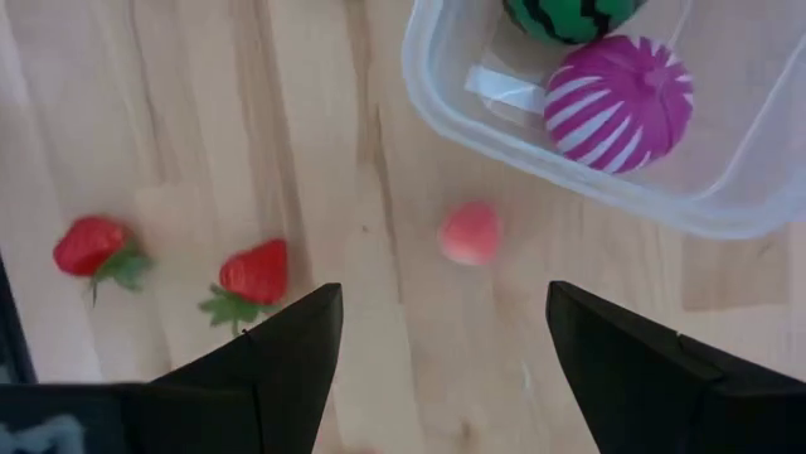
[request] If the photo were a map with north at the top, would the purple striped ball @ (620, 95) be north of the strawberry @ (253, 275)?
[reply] yes
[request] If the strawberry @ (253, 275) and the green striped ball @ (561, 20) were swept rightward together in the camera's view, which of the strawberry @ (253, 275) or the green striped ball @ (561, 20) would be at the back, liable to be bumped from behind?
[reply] the strawberry
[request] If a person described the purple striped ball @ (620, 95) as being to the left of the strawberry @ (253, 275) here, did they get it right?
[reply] no
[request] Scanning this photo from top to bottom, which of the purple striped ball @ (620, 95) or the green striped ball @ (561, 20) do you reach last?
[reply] the purple striped ball
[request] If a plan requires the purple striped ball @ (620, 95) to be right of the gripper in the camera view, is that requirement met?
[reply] yes
